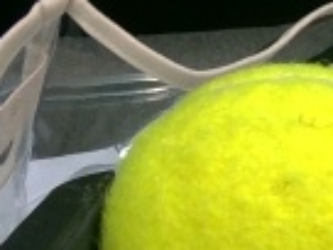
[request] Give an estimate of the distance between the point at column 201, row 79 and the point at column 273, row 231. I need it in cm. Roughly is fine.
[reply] Around 16 centimeters
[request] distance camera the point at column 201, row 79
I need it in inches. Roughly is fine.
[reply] Around 9 inches
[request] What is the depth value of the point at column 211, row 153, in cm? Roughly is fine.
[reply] Around 8 centimeters
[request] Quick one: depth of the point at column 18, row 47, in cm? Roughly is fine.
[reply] Around 21 centimeters
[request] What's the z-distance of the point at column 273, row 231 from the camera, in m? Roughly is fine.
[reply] Around 0.07 meters
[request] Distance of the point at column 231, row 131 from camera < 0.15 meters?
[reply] Yes
